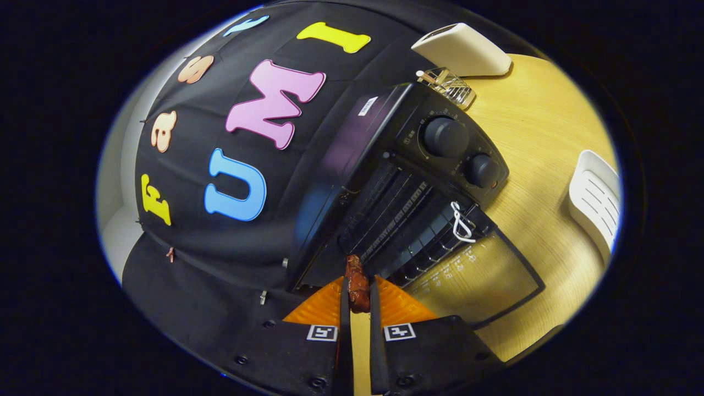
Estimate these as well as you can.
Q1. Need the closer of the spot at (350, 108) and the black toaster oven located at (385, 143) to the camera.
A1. black toaster oven located at (385, 143)

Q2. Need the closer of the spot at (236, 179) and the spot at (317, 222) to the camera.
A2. spot at (317, 222)

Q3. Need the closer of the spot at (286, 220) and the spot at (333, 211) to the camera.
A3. spot at (333, 211)

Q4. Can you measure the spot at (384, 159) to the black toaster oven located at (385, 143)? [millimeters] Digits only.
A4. 14

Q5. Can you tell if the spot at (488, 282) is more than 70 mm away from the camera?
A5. Yes

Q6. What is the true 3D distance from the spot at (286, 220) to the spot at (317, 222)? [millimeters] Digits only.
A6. 635

